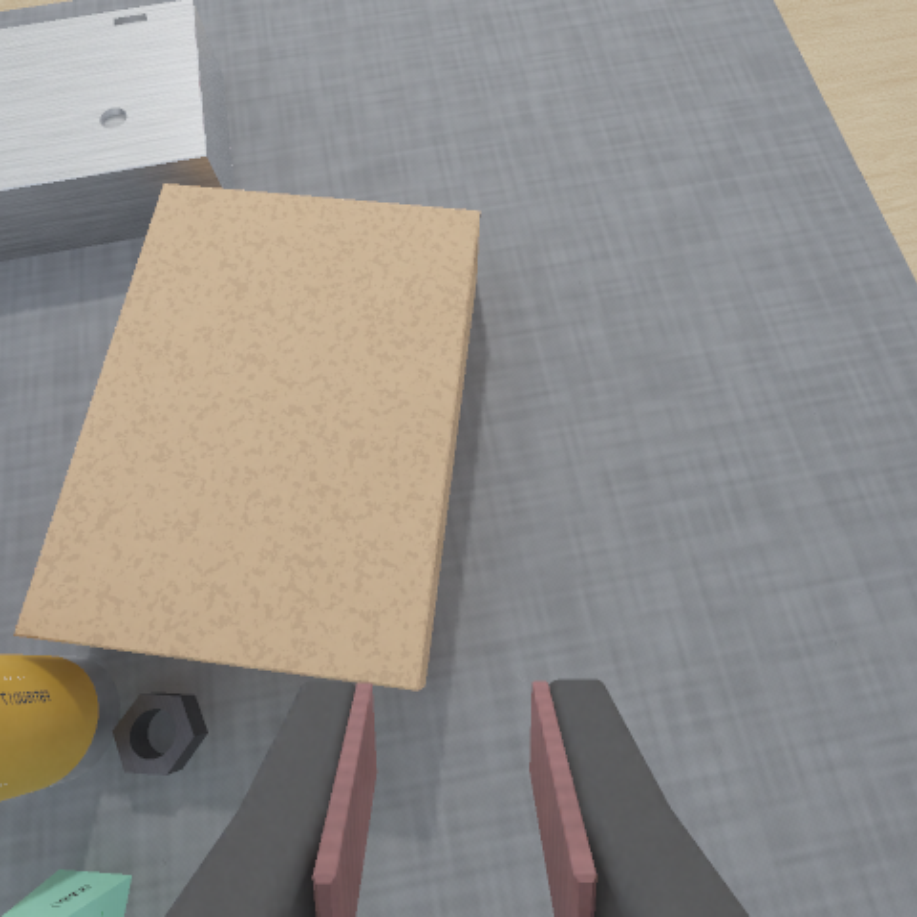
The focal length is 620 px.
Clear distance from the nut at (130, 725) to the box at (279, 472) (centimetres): 1.4
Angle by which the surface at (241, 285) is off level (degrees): 0
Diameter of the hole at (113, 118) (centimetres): 1.2
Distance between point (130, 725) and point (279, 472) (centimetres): 10.5
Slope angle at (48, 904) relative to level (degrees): 90
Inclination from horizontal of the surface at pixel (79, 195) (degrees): 90
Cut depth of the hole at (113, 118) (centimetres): 0.3
